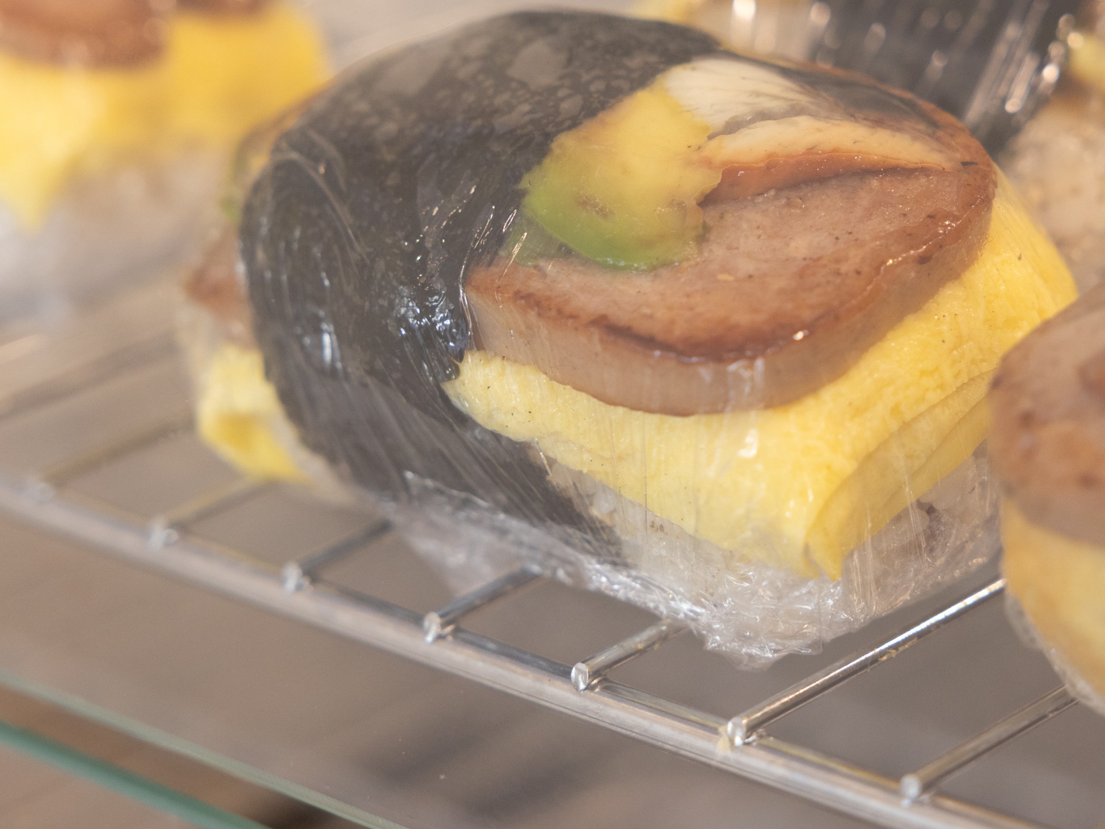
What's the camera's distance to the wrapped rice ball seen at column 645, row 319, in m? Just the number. 0.359
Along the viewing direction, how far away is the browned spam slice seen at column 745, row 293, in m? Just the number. 0.357
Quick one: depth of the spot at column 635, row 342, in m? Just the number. 0.359
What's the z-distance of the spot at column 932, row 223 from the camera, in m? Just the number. 0.363
